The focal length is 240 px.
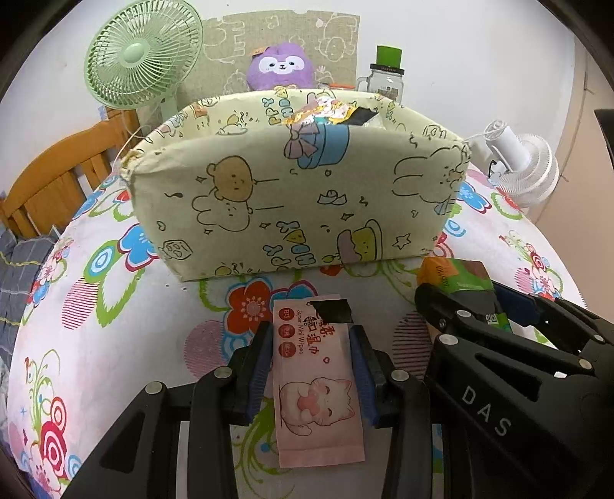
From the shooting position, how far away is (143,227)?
0.352ft

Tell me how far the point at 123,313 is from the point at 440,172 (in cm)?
23.3

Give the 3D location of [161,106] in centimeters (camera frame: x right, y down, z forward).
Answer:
(-29.1, -31.9, 31.4)

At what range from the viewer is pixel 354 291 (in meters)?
0.15

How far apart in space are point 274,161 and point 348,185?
0.04 m

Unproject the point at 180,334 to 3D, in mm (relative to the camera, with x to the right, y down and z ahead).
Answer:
(-82, 42, 130)

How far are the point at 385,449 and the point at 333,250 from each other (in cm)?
12.1

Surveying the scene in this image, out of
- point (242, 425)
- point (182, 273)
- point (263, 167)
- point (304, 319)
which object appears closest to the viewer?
point (242, 425)

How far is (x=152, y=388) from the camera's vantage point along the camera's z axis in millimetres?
61

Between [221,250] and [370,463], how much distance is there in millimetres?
144

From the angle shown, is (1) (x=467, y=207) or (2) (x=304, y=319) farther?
(1) (x=467, y=207)

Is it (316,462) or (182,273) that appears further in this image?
(182,273)

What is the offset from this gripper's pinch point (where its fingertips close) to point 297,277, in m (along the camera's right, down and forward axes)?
(-0.008, -0.029, 0.030)

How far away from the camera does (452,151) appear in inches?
3.91

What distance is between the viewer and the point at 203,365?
0.390ft

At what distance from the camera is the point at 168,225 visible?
108 mm

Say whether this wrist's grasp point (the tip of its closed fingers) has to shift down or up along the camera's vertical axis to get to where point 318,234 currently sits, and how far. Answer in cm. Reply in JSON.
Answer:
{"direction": "up", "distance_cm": 5.4}

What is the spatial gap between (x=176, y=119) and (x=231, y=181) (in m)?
0.11

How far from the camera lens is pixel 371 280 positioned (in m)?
0.16

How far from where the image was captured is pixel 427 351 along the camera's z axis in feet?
0.41

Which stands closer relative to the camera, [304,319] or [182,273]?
[304,319]

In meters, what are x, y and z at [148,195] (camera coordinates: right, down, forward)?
(-0.078, -0.035, 0.091)

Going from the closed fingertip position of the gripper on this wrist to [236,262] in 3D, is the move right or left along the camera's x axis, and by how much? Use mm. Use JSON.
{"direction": "left", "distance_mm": 45}

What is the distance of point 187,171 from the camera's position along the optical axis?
0.09 meters

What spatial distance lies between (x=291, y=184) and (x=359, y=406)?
0.355ft

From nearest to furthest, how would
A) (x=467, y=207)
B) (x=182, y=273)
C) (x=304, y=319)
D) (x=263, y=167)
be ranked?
(x=263, y=167) < (x=304, y=319) < (x=182, y=273) < (x=467, y=207)

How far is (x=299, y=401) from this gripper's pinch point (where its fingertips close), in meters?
0.04
